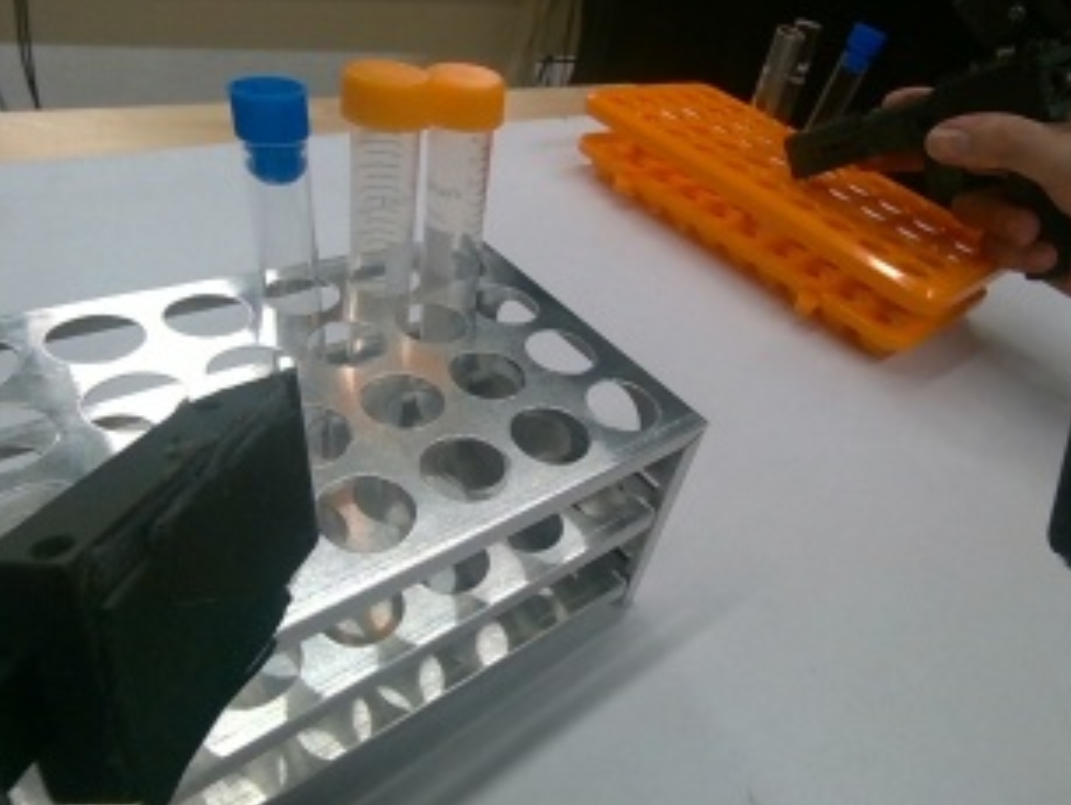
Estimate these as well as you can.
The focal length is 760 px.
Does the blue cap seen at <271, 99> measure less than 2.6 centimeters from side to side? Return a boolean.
True
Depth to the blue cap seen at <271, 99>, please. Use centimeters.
About 15.6 centimeters.
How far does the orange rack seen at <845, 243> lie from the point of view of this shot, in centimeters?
About 37.6 centimeters.
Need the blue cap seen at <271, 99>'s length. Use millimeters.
About 21 millimeters.
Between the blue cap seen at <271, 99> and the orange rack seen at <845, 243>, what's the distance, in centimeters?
About 29.0 centimeters.
